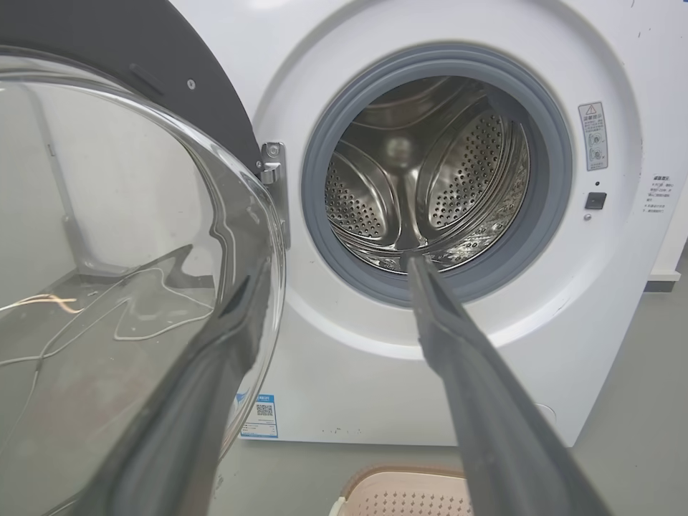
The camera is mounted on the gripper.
Q: How far does the camera sit from the surface at (647, 51), in centimetres?
A: 34.6cm
Q: Estimate depth: the surface at (197, 47). Answer in centimetres.
A: 27.5cm
Q: Can you measure the surface at (686, 155) to the surface at (647, 51), in centimetres?
A: 13.4cm
Q: Is the surface at (439, 486) more distant from the camera than 60cm? Answer yes or no.
A: no
Q: Say how much deeper the surface at (676, 312) sits than the surface at (686, 126). Answer in centimetres.
A: 65.3cm
Q: Along the viewing direction, how far away is the surface at (686, 155), in centimetres?
A: 38.7cm
Q: depth from camera for the surface at (590, 233)
Answer in centimetres.
A: 45.5cm
